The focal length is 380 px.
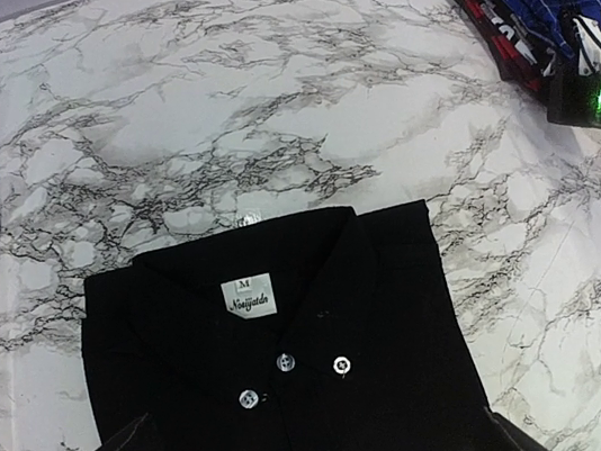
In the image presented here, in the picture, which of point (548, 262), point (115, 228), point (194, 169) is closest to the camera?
point (115, 228)

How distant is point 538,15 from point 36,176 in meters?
0.531

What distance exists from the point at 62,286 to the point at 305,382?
0.196 meters

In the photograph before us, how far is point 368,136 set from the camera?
1.112 feet

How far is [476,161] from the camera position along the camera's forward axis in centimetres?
35.2

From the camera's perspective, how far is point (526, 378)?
0.912 ft

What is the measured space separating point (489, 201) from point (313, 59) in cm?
22.6

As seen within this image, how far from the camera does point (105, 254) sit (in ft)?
0.868

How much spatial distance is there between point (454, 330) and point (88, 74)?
407 millimetres

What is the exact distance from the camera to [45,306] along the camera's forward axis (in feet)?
0.796

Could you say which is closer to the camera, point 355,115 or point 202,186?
point 202,186

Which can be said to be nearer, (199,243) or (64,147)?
(199,243)

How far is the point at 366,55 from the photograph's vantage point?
38.0cm

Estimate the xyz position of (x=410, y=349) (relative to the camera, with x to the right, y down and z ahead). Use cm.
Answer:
(7.6, 8.6, 24.7)

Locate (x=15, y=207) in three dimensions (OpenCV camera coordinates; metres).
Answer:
(-0.246, -0.019, 0.264)

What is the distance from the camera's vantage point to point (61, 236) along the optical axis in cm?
26.3

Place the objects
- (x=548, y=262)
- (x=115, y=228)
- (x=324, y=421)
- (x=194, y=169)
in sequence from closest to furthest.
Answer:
(x=324, y=421) → (x=115, y=228) → (x=194, y=169) → (x=548, y=262)

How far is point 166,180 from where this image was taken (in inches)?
11.58

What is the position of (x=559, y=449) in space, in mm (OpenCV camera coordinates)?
(245, 210, 256)

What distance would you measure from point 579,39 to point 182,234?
0.430m

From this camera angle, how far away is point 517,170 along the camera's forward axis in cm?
35.9

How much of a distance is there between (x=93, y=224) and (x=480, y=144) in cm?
37.2

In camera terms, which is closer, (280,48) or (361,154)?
(361,154)
